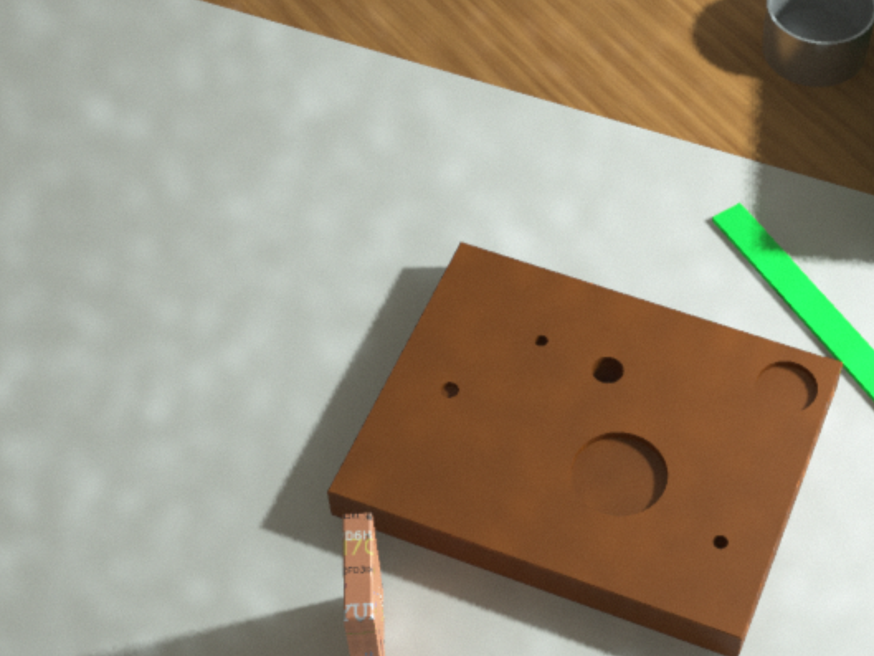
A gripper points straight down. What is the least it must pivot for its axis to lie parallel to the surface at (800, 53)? 1 degree
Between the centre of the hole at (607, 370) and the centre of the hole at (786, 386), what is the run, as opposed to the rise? 7cm
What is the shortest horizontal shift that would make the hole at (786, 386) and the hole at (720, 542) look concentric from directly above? 8cm
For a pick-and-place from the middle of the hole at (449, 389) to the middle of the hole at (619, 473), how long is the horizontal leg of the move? 8cm
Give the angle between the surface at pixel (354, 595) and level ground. 1 degree
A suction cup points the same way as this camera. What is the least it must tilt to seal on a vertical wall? 55 degrees
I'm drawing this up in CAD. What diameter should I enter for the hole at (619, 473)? 4cm
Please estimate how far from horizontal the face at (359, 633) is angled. 90 degrees
